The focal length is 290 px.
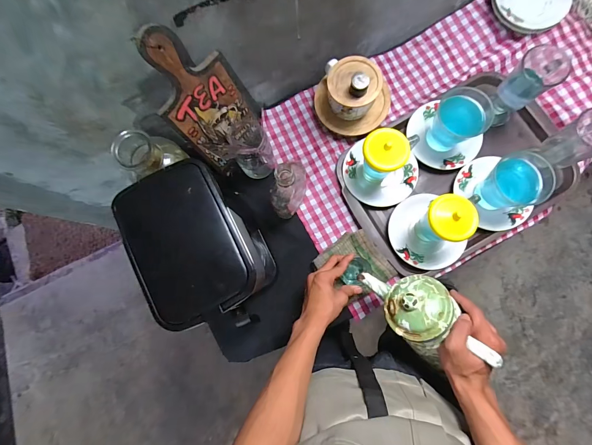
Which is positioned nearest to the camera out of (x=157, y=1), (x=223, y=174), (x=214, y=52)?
(x=157, y=1)

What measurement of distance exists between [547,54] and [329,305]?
2.076 feet

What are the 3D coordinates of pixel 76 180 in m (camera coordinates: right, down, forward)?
(-0.470, -0.089, 0.620)

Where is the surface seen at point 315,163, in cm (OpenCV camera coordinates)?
(4.2, -12.5, 61.5)

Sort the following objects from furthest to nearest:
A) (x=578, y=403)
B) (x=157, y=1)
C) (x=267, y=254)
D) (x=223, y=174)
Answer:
(x=578, y=403) > (x=223, y=174) > (x=267, y=254) > (x=157, y=1)

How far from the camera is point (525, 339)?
1.151 metres

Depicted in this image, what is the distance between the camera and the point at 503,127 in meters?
0.603

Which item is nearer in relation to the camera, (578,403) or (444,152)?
(444,152)

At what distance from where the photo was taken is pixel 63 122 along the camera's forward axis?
0.474m

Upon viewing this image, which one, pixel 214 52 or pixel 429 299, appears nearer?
pixel 429 299

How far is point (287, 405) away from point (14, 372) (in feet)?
4.771

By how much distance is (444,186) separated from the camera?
0.588 meters

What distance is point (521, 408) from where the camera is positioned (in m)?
1.110

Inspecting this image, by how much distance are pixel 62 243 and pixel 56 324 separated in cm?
44.3

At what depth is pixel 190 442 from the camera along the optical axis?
1.168 meters

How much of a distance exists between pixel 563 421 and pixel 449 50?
1385 mm

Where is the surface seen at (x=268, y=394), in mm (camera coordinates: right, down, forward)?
(-34, 213, 359)

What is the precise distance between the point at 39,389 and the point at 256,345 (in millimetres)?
1172

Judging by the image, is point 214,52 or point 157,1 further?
point 214,52

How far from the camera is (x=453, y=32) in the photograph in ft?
2.037

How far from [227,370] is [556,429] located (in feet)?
4.247

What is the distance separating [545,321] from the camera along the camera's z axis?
1.156 meters

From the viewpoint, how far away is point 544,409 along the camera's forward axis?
110.5 centimetres
